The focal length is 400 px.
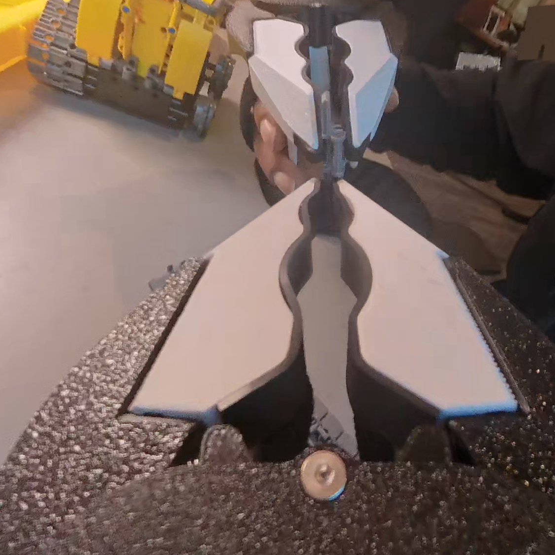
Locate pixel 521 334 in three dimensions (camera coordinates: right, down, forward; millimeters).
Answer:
(48, 11, 73)

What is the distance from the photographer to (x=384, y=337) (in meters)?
0.08

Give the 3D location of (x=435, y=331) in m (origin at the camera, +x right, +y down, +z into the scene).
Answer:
(0.032, 0.010, 0.076)

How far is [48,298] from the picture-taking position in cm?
22.1

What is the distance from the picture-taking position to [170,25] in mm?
291

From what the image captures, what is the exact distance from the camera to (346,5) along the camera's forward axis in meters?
0.19

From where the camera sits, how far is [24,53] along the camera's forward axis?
1.034ft

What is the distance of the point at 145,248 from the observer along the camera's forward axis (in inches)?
10.33

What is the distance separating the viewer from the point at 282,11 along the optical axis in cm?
19.2

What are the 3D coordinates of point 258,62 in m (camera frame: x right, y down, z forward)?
(-0.007, -0.093, 0.161)

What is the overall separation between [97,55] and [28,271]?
0.19 m

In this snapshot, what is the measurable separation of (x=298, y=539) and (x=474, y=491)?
23 millimetres

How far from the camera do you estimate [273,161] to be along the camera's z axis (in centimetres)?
20.0

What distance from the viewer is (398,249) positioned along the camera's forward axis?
9.5cm
